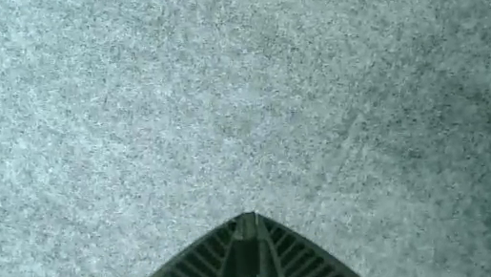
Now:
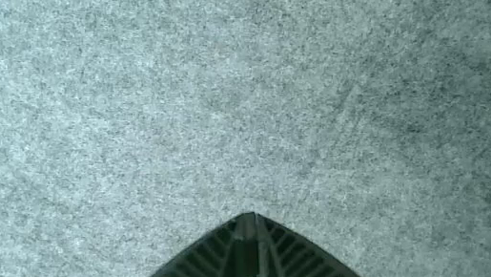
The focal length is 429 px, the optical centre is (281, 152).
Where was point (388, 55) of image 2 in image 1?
[390, 86]
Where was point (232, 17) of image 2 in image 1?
[244, 51]
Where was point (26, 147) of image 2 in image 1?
[50, 169]
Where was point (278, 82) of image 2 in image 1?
[287, 110]
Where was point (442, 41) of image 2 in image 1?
[440, 73]
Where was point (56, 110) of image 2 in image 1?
[80, 135]
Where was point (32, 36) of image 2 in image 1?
[61, 67]
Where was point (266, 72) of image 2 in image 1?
[275, 101]
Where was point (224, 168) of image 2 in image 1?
[235, 191]
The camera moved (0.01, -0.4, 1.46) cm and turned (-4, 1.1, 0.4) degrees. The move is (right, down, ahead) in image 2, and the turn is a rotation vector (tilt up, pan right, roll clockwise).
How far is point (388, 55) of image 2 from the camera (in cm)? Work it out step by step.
Same point in image 1: (390, 86)
Lens distortion: small
With the camera's turn undone = (390, 86) rotated by (4, -1.1, -0.4) degrees = (382, 55)
Shift in x = 382 - 388 = -6 px, too small to triangulate
Estimated depth ≈ 23.6 cm
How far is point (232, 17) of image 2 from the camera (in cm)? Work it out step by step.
Same point in image 1: (244, 51)
Lens distortion: small
With the camera's turn undone = (244, 51) rotated by (4, -1.1, -0.4) degrees = (234, 19)
Shift in x = 234 - 232 = 2 px, too small to triangulate
Estimated depth ≈ 23.8 cm
